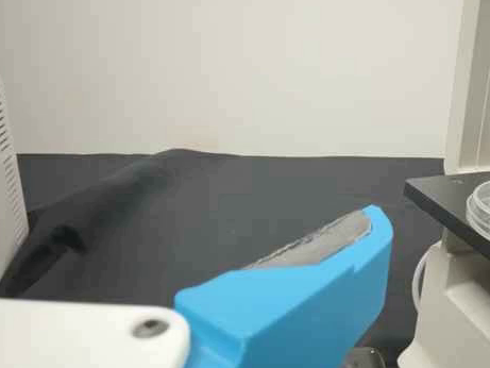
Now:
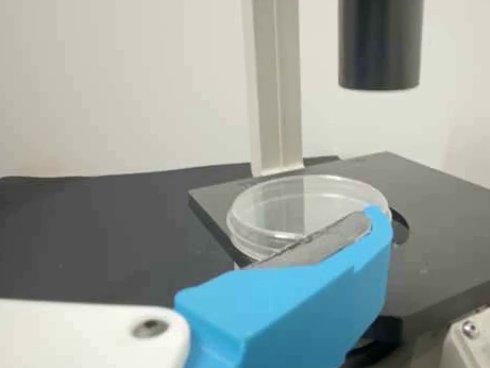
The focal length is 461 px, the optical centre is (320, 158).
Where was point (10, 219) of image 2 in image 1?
[185, 186]
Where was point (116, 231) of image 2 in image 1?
[275, 208]
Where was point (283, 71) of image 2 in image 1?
out of view
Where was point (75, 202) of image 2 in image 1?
[236, 178]
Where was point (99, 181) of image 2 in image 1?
[251, 161]
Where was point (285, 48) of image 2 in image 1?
out of view
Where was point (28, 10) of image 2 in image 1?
[211, 4]
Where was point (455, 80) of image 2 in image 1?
out of view
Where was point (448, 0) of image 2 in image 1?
out of view
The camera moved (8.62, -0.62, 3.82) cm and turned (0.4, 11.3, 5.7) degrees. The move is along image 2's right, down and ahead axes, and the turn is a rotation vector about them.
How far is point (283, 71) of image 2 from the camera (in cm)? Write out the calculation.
Match in image 1: out of view, so can't triangulate
Depth by eye: about 36.1 cm
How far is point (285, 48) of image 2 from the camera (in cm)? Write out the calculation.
Match in image 1: out of view, so can't triangulate
Depth by eye: about 35.6 cm
